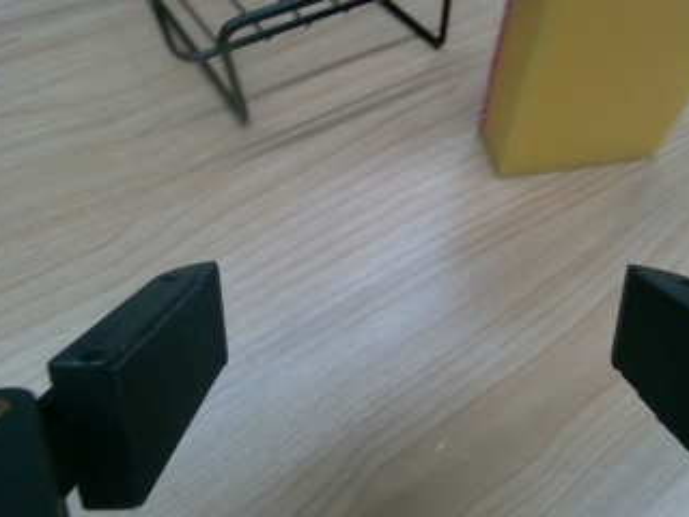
Question: What depth would a depth sensor at the camera report for pixel (558, 362)? (in inches) Return JSON.
Answer: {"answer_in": 5.6}

Question: Checking: how far is pixel (558, 362) from the sponge located at (608, 80)? (in inches) Return JSON.
Answer: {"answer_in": 3.7}

Question: What depth does the camera see pixel (328, 466) at? (in inches) Return JSON.
Answer: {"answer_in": 5.1}

Question: Pixel (261, 188) is it farther from camera than the sponge located at (608, 80)? Return JSON.
Answer: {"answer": true}

Question: Pixel (242, 322) is how far from the camera? (in inches) Return JSON.
Answer: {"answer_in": 6.1}

Question: How far from the camera would you say pixel (147, 115) is? (in inches) Return JSON.
Answer: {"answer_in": 8.4}

